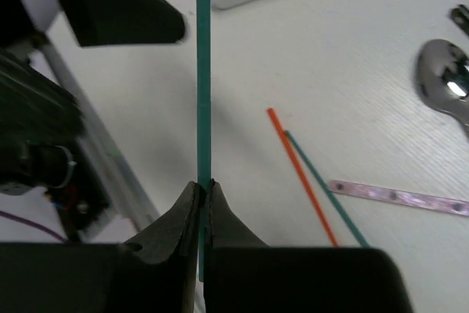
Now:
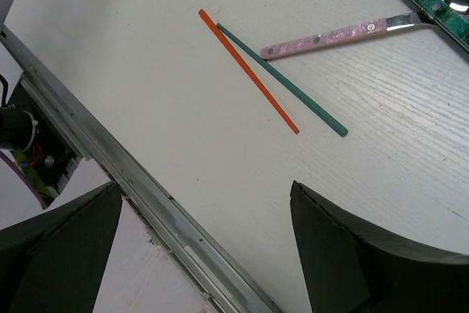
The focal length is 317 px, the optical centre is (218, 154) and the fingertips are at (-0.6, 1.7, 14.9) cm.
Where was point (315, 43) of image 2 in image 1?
[391, 199]
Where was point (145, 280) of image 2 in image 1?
out of view
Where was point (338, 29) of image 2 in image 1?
[419, 193]
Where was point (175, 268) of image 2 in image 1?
out of view
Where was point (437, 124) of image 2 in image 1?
out of view
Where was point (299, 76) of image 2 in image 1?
[366, 220]
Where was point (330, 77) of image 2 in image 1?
[401, 236]
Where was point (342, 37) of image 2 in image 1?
[422, 204]
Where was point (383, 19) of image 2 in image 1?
out of view
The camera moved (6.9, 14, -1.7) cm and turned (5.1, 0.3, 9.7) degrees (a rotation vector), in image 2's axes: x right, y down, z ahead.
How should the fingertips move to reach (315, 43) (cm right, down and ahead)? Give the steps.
In image 1: (391, 199)
Lens distortion: small
With the camera's turn undone = (391, 199) rotated by (-5.1, -0.3, -9.7) degrees = (399, 198)
Shift in y = 198 − 43 = 155 px
Pixels from centre = 198 − 154 = 44 px
Depth = (focal length × move down − pixels from centre × move ahead) / shift = (317 × 14 − 44 × (-1.7)) / 155 = (4438 − (-74.8)) / 155 = 4512.8 / 155 = 29.1 cm
Right of the camera = (x − centre x) × depth / focal length = (315 − 218) × 29.1 / 317 = 8.9 cm
Down from the camera = (y − centre y) × depth / focal length = (43 − 154) × 29.1 / 317 = -10.2 cm
Offset = (right, down, depth) − fingertips = (8.9, -10.2, 29.1) − (-0.6, 1.7, 14.9) = (9.5, -11.9, 14.2) cm
Would closing now pinch that exact spot? no
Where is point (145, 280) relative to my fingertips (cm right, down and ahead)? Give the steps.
In image 1: out of view, so can't triangulate
Depth ≈ 36.2 cm
Right of the camera = (x − centre x) × depth / focal length = (145 − 218) × 36.2 / 317 = -8.3 cm
Down from the camera = (y − centre y) × depth / focal length = (280 − 154) × 36.2 / 317 = 14.4 cm
Offset = (right, down, depth) − fingertips = (-8.3, 14.4, 36.2) − (-0.6, 1.7, 14.9) = (-7.7, 12.7, 21.3) cm
Would closing now pinch that exact spot? no
